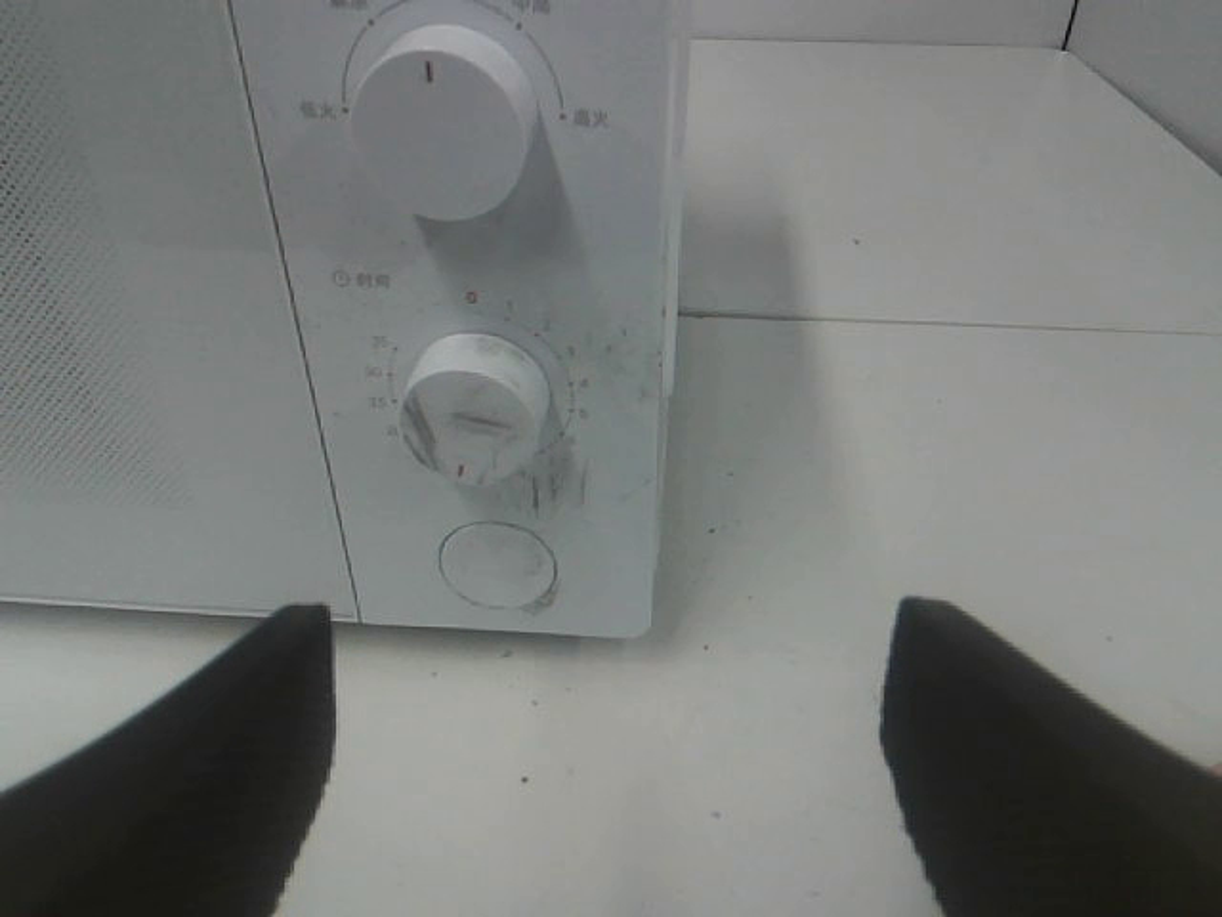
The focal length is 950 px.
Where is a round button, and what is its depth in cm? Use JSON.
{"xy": [499, 564], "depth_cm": 28.9}
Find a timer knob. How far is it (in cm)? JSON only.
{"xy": [443, 123], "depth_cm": 20.1}
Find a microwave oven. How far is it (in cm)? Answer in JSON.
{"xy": [340, 253], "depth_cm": 23.6}
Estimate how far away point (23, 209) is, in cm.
23.9
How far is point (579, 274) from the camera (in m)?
0.23
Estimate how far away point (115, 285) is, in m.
0.25
